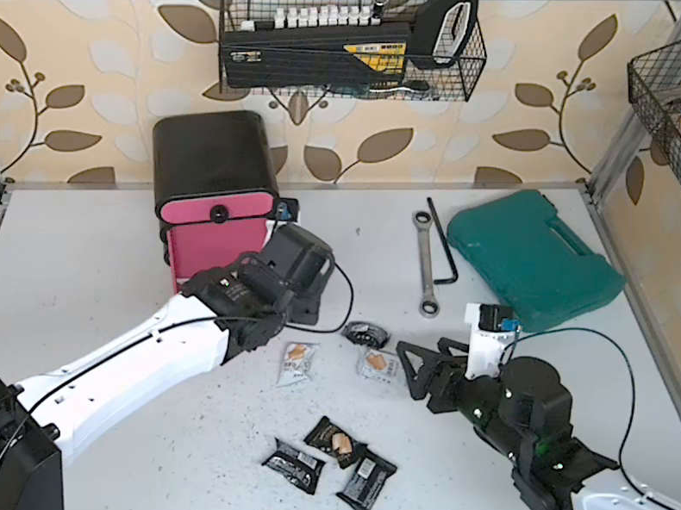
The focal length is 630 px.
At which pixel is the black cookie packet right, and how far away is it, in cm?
(362, 488), 85.6 cm
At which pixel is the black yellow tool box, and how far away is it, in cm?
(384, 41), 81.8 cm
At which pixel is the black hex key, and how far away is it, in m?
(429, 201), 1.203 m
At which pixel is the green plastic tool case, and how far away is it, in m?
(519, 245), 1.090 m
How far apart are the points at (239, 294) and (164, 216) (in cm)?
43.4
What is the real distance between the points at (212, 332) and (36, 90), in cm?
73.4
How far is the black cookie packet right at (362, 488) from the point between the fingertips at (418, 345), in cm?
20.6
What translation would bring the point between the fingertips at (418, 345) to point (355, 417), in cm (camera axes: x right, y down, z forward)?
-7.2, 11.8, 8.2
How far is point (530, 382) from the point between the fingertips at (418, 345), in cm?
20.9
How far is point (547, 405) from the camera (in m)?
0.63
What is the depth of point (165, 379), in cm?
53.4
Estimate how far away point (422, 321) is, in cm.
104.5
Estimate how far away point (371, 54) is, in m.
0.84
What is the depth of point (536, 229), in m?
1.13
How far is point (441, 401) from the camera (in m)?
0.76
